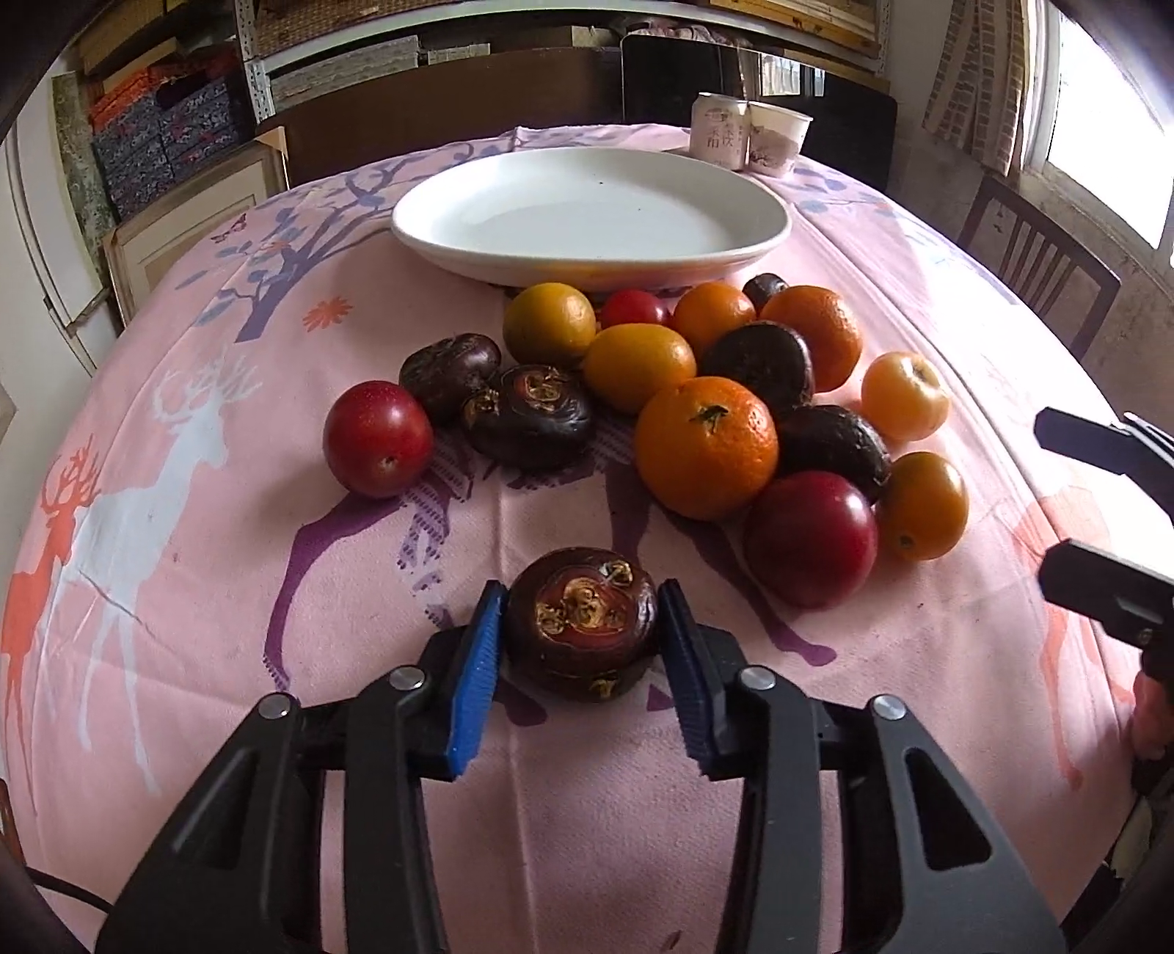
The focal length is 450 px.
### If the gripper were lined up over the red fruit near (376,435) but meant to reach the dark fruit near (580,614), which way should it shift in the image, right or left?
right

### Should I advise someone starting from the dark fruit near (580,614) to search to the left in the image for the red fruit near (376,435)?
yes

